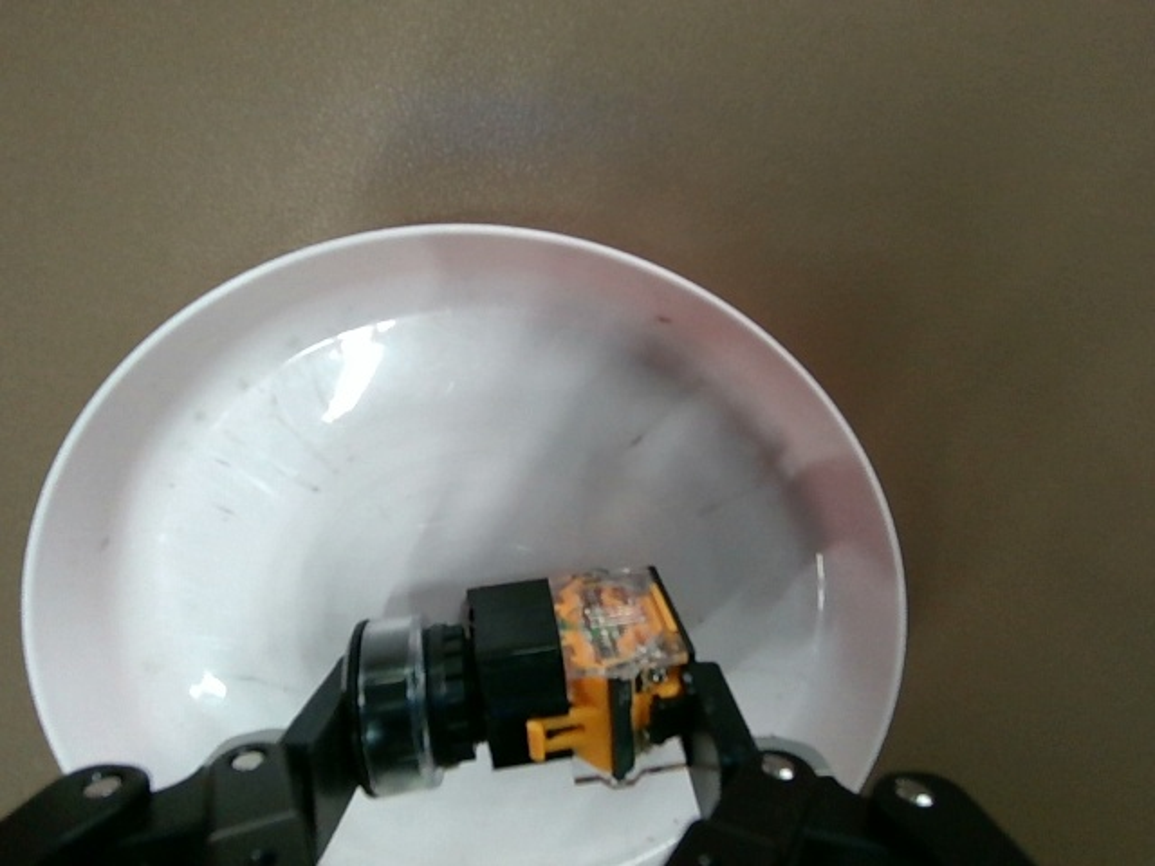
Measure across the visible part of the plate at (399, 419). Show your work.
Actual span ≈ 17.2 cm
Edge pixels: (39, 504), (885, 506)
Apparent span = sqrt((885 - 39)^2 + (506 - 504)^2) = 846 px
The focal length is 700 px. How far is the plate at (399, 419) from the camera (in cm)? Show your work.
Distance from the camera = focal length * actual span / apparent span = 700 * 17.2 / 846 = 14.2 cm
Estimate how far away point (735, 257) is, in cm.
14.8
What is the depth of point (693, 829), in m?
0.090
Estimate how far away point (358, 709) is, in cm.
12.5
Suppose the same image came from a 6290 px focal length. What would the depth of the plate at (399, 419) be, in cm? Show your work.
Distance from the camera = focal length * actual span / apparent span = 6290 * 17.2 / 846 = 127.9 cm
